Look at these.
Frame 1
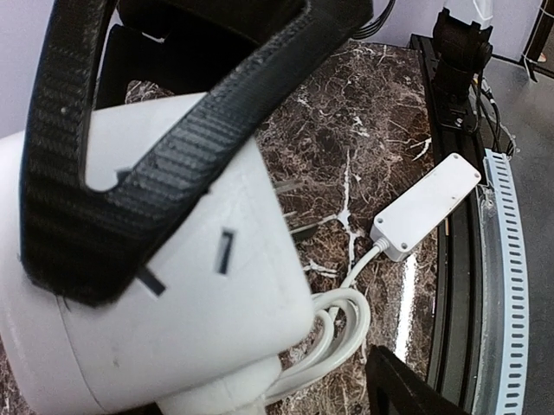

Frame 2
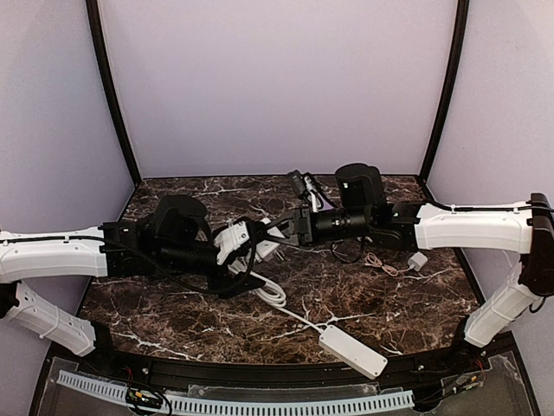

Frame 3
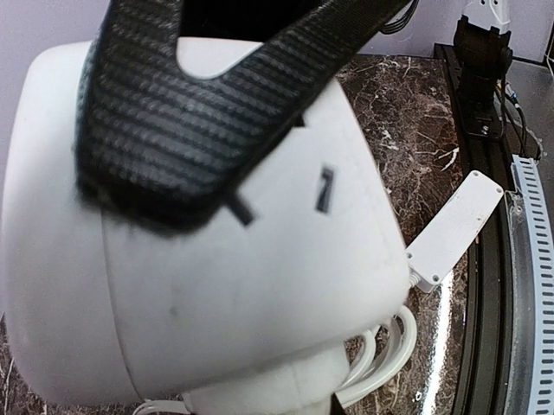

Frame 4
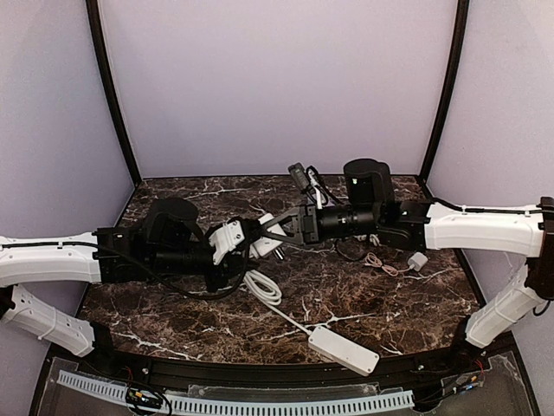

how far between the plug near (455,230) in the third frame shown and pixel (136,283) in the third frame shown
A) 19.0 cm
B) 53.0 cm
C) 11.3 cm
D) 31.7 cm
D
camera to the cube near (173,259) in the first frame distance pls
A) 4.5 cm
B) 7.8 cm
A
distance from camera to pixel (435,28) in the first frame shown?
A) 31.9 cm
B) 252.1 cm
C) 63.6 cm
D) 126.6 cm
A
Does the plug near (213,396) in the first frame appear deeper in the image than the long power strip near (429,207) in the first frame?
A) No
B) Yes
A
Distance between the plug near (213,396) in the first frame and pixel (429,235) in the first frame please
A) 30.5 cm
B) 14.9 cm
A
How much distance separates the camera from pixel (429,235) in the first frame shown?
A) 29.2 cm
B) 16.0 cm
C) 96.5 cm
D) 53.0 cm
A
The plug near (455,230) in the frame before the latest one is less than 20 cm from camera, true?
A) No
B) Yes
A
